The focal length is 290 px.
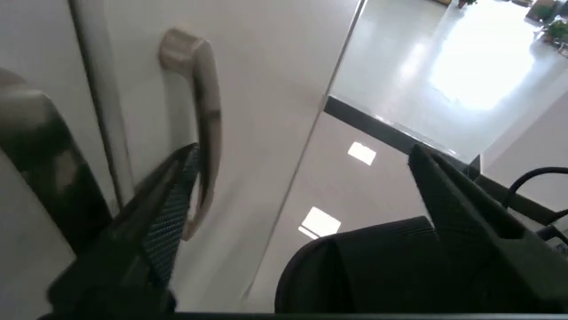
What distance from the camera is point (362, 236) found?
0.23m

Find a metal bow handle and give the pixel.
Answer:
(202, 116)

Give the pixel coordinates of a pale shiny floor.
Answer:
[426, 80]

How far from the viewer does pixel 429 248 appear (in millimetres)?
218
